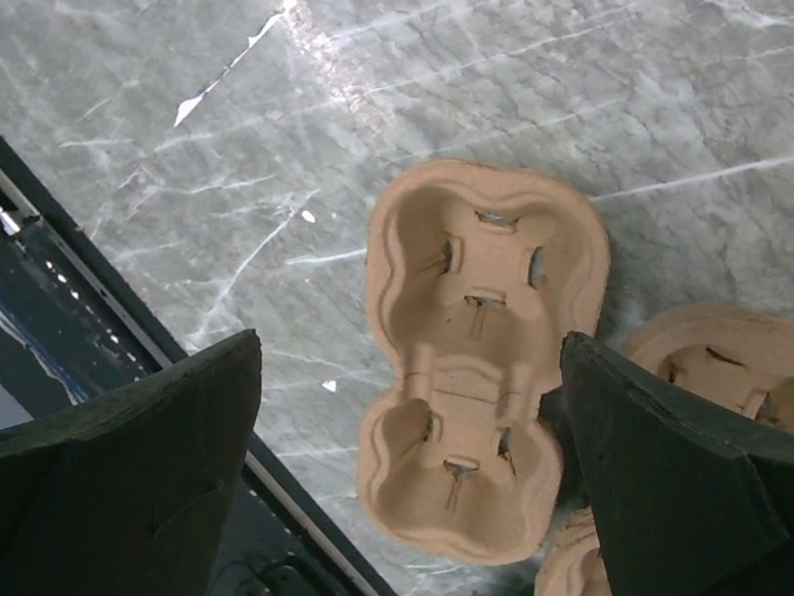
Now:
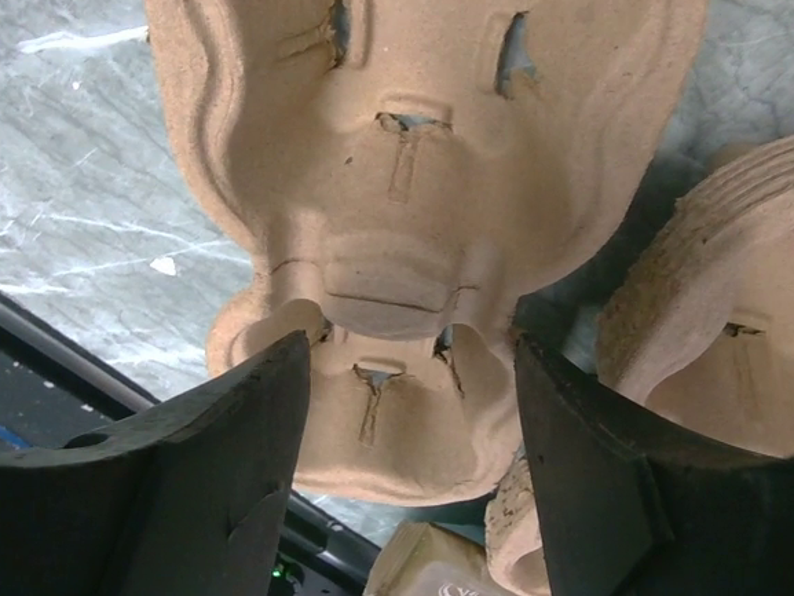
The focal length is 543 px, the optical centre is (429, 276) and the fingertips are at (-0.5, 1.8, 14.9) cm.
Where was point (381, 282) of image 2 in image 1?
[463, 383]
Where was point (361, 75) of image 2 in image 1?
[457, 276]
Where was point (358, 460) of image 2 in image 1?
[444, 524]
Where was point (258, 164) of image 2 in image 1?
[403, 320]
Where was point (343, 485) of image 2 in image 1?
[432, 541]
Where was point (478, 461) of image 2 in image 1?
[526, 526]
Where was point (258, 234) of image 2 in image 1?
[400, 355]
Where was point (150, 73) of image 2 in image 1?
[347, 275]
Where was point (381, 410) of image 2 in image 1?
[461, 493]
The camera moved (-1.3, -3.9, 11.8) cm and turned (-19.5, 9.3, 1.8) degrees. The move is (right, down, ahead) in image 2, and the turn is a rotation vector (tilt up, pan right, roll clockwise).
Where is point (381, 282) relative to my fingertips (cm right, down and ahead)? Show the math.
Same point in image 1: (463, 383)
Lens distortion: small
Without the rotation = (463, 383) rotated by (19.5, -9.3, -1.8) degrees = (374, 196)
Disparity in y = 196 - 282 = -86 px
Pixels from centre = 196 - 276 = -80 px
Depth = (focal length × move down - pixels from centre × move ahead) / disparity = (543 × (-3.9) - (-80) × 11.8) / (-86) = (-2117.7 - (-944)) / (-86) = -1173.7 / (-86) = 13.6 cm
Right of the camera = (x - centre x) × depth / focal length = (381 - 429) × 13.6 / 543 = -1.2 cm
Down from the camera = (y - centre y) × depth / focal length = (282 - 276) × 13.6 / 543 = 0.2 cm
Offset = (right, down, depth) - fingertips = (-1.2, 0.2, 13.6) - (-0.5, 1.8, 14.9) = (-0.7, -1.6, -1.3) cm
Between the fingers? no
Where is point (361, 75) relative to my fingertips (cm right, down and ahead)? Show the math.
Same point in image 1: (457, 276)
Lens distortion: small
Without the rotation = (457, 276) rotated by (19.5, -9.3, -1.8) degrees = (364, 83)
Disparity in y = 83 - 75 = 8 px, too small to triangulate
Depth by eye ≈ 14.8 cm
Right of the camera = (x - centre x) × depth / focal length = (361 - 429) × 14.8 / 543 = -1.9 cm
Down from the camera = (y - centre y) × depth / focal length = (75 - 276) × 14.8 / 543 = -5.5 cm
Offset = (right, down, depth) - fingertips = (-1.9, -5.5, 14.8) - (-0.5, 1.8, 14.9) = (-1.4, -7.3, -0.1) cm
Between the fingers? no
